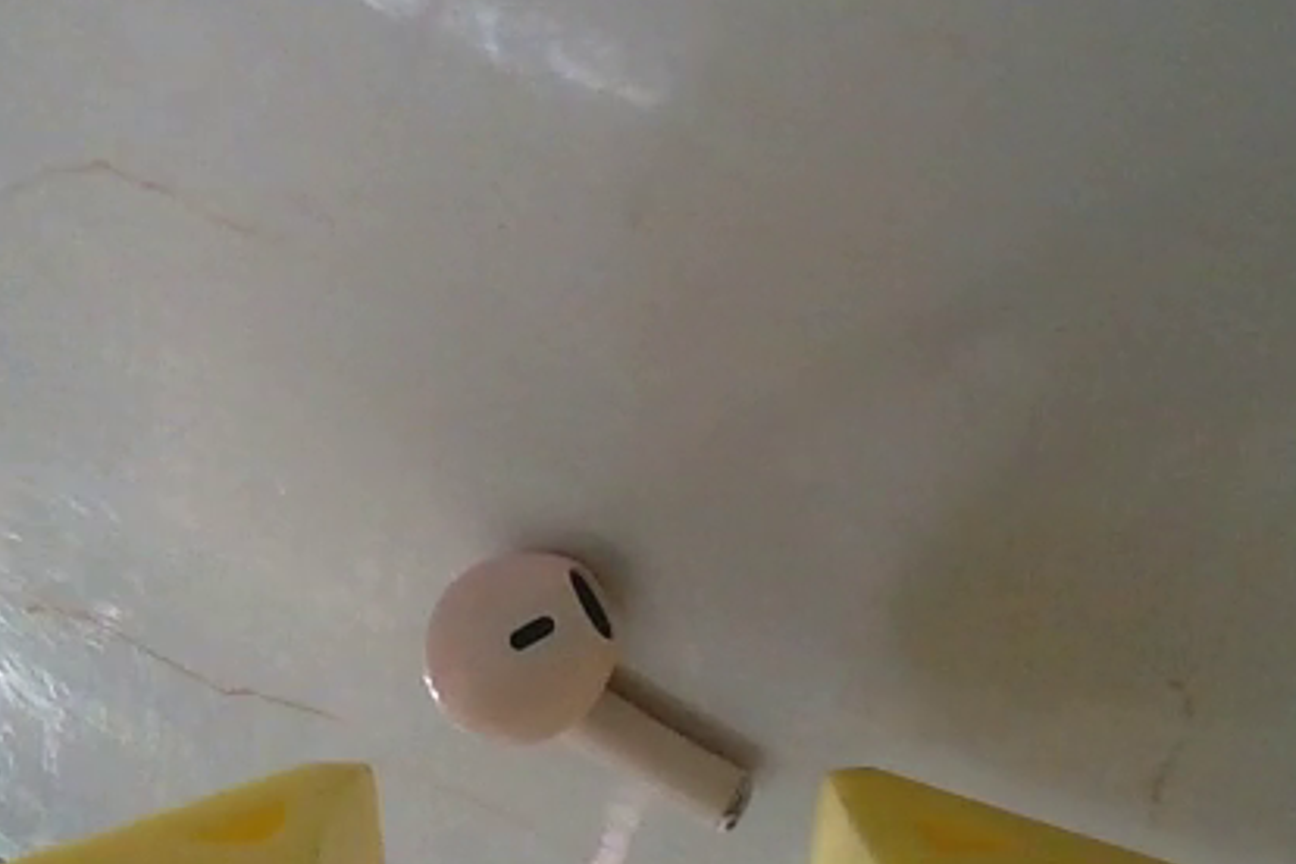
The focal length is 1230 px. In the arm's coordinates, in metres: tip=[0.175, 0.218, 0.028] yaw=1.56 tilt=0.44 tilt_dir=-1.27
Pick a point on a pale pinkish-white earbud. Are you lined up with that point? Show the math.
Pale pinkish-white earbud: at (518, 640)
Spot straight below the gripper: (677, 669)
Error right in the image ≈ -0.011 m
Error up in the image ≈ 0.006 m
Image right, in the arm's axes = (cos(yaw), sin(yaw)) = (cos(1.56), sin(1.56)) = (0.011, 1.000)
Image up, in the arm's axes = (-sin(yaw), cos(yaw)) = (-1.000, 0.011)
Move = error right · image right + error up · image up = -0.011 · (0.011, 1.000) + 0.006 · (-1.000, 0.011) = (-0.006, -0.011) m
Goal = tip + move = (0.175, 0.218) + (-0.006, -0.011) = (0.169, 0.207) m
Distance to move = √((-0.006)² + (-0.011)²) = 0.013 m
Lined up (within 0.02 m)? 0.013 < 0.02, so yes
